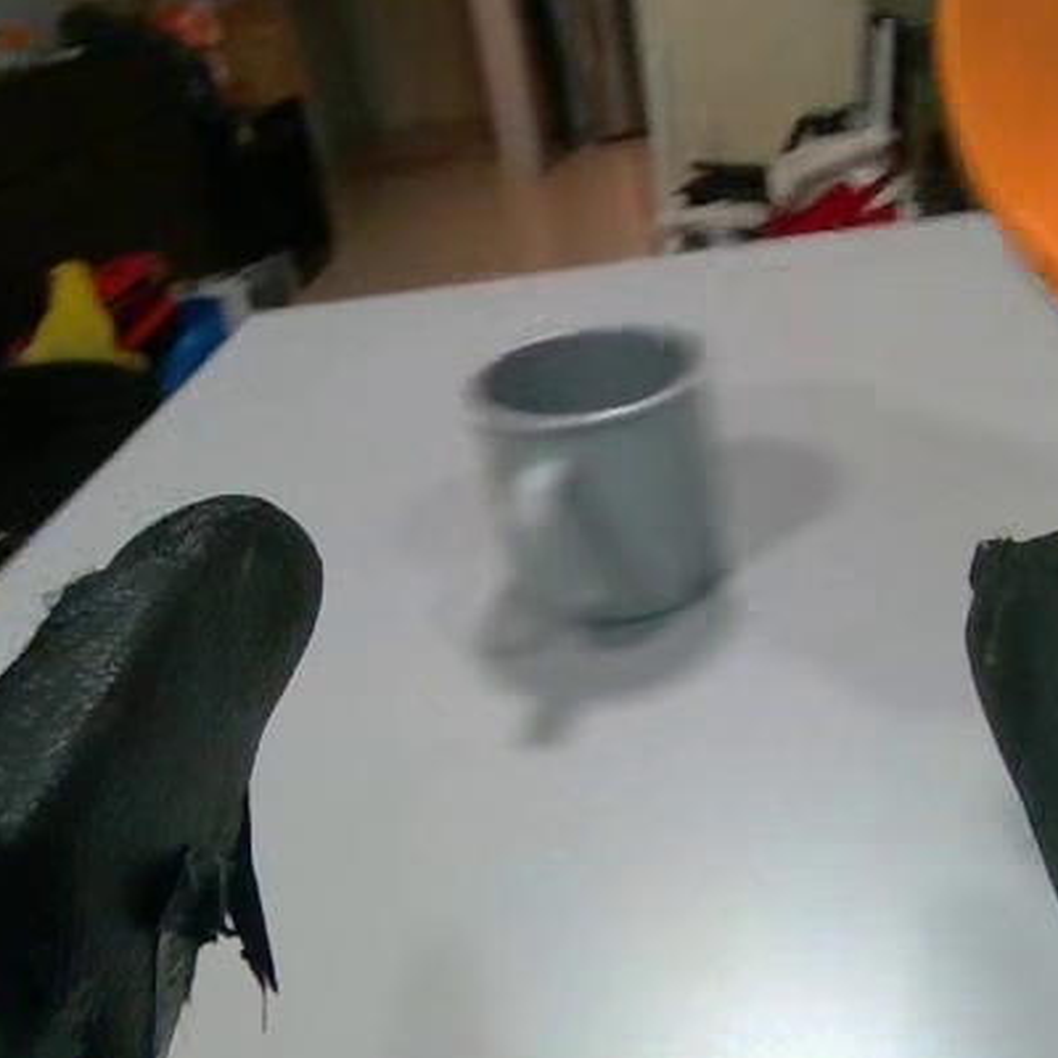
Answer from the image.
The mug — how long is it? Answer in centimeters.
Answer: Approximately 10.5 centimetres.
Tell me how wide the mug is. Answer in centimeters.
Answer: Approximately 7.1 centimetres.
Tell me how far into the scene the mug sits, measured from the camera. Answer in centimeters.
Answer: Approximately 32.7 centimetres.
